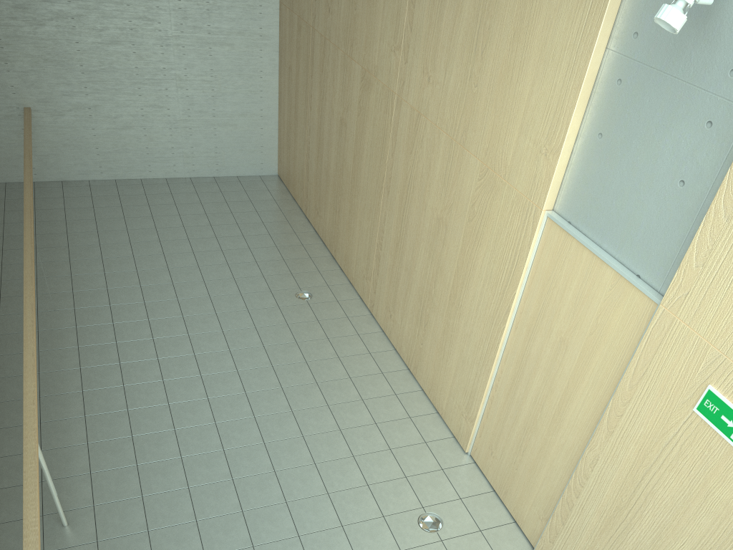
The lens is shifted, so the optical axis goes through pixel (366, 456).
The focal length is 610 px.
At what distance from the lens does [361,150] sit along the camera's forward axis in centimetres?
588

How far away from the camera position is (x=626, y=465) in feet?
11.0

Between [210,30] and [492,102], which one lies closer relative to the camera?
[492,102]

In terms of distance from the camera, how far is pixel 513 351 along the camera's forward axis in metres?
4.20

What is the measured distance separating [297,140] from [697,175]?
241 inches

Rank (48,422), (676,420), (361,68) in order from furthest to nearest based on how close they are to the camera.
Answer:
1. (361,68)
2. (48,422)
3. (676,420)

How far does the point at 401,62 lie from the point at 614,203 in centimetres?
267

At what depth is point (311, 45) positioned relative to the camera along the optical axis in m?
6.63

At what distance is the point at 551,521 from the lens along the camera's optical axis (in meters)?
4.09

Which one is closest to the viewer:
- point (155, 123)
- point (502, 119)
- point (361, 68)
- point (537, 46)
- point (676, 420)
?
point (676, 420)

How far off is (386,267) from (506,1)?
2.50m

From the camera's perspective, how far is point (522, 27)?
3.49 meters

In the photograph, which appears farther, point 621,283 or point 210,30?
point 210,30

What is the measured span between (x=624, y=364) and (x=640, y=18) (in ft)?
5.28

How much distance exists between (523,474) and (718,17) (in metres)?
2.69

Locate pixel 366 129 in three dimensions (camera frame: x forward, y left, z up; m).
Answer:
(5.69, 0.00, 3.07)

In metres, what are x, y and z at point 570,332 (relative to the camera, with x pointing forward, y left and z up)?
(3.62, -1.22, 0.74)

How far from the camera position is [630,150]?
303 centimetres

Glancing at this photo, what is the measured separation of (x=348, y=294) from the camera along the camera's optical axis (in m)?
6.64

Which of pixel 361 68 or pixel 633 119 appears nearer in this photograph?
pixel 633 119

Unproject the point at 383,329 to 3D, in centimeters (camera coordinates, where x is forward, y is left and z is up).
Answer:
(618, -17, 129)

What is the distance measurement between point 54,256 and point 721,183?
630 cm

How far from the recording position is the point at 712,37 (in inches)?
100
